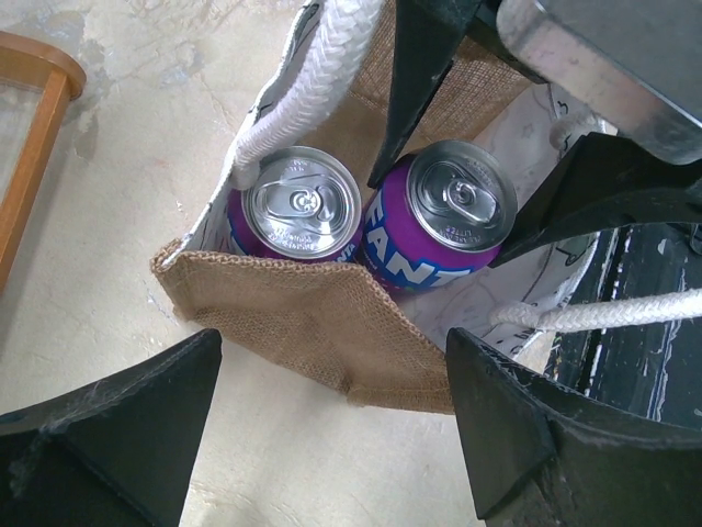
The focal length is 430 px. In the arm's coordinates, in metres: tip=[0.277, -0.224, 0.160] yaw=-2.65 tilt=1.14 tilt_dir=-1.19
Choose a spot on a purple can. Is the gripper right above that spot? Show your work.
Purple can: pixel (440, 216)
Going straight down, the gripper lands at: (291, 366)
Error right in the picture ~ 0.049 m
Error up in the picture ~ 0.056 m
Picture right, in the arm's axes = (cos(yaw), sin(yaw)) = (cos(-2.65), sin(-2.65)) = (-0.882, -0.472)
Picture up, in the arm's axes = (-sin(yaw), cos(yaw)) = (0.472, -0.882)
Move = error right * picture right + error up * picture up = 0.049 * (-0.882, -0.472) + 0.056 * (0.472, -0.882) = (-0.017, -0.073) m
New position = tip + move = (0.277, -0.224) + (-0.017, -0.073) = (0.260, -0.297) m
Length of the move = sqrt((-0.017)**2 + (-0.073)**2) = 0.075 m
Lined up (within 0.02 m)? 0.075 >= 0.02, so no
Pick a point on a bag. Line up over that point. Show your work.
Bag: pixel (323, 321)
Going straight down, the gripper lands at: (291, 366)
Error right in the picture ~ 0.011 m
Error up in the picture ~ 0.021 m
Picture right, in the arm's axes = (cos(yaw), sin(yaw)) = (cos(-2.65), sin(-2.65)) = (-0.882, -0.472)
Picture up, in the arm's axes = (-sin(yaw), cos(yaw)) = (0.472, -0.882)
Move = error right * picture right + error up * picture up = 0.011 * (-0.882, -0.472) + 0.021 * (0.472, -0.882) = (0.000, -0.024) m
New position = tip + move = (0.277, -0.224) + (0.000, -0.024) = (0.277, -0.248) m
Length of the move = sqrt(0.000**2 + (-0.024)**2) = 0.024 m
Lined up to begin with (within 0.02 m)? 0.024 >= 0.02, so no
